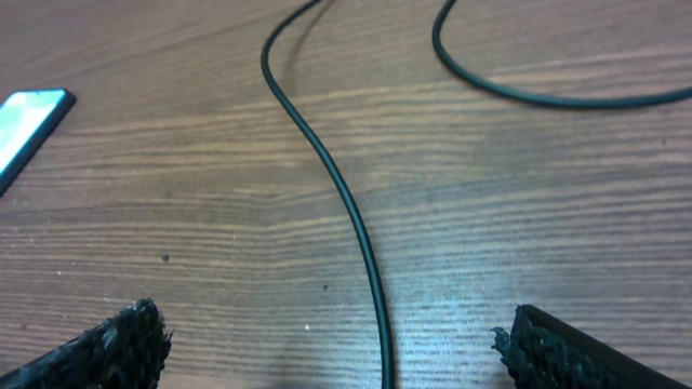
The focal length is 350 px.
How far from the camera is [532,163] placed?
0.540 ft

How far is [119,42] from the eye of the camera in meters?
0.338

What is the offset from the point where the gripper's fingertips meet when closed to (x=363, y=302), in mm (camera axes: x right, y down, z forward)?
(9, 12, 56)

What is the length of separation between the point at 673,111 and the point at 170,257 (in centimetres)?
25.7

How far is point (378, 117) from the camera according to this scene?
0.204 metres

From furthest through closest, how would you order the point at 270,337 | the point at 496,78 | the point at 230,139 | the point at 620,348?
the point at 230,139 → the point at 496,78 → the point at 270,337 → the point at 620,348

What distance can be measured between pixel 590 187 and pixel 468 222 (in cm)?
5.4

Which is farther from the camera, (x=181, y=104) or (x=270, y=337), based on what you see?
(x=181, y=104)

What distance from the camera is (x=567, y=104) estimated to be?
0.572ft

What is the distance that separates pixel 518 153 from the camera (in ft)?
0.554

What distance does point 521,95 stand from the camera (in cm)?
18.4

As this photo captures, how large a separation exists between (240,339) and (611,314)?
0.147 metres

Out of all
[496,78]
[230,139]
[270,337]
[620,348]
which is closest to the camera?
[620,348]

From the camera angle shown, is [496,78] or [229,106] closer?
[496,78]

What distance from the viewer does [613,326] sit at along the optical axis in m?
0.124

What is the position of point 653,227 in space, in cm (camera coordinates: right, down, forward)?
(12.3, 1.4, 13.7)

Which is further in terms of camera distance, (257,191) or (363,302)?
(257,191)

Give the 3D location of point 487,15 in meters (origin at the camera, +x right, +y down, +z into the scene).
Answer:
(0.094, -0.115, 0.226)

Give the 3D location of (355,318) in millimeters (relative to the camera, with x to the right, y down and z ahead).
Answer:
(5, 53, 148)

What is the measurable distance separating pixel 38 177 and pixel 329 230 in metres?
0.234

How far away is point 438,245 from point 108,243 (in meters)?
0.187

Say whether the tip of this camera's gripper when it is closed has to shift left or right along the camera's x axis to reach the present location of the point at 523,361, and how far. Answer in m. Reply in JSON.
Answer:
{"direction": "right", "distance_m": 0.047}

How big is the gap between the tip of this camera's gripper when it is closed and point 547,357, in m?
0.049

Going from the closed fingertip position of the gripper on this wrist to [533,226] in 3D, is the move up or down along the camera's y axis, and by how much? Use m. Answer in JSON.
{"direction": "up", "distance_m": 0.021}

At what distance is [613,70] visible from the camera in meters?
0.180

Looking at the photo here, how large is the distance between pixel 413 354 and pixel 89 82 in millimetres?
348

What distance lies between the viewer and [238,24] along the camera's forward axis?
0.299 meters
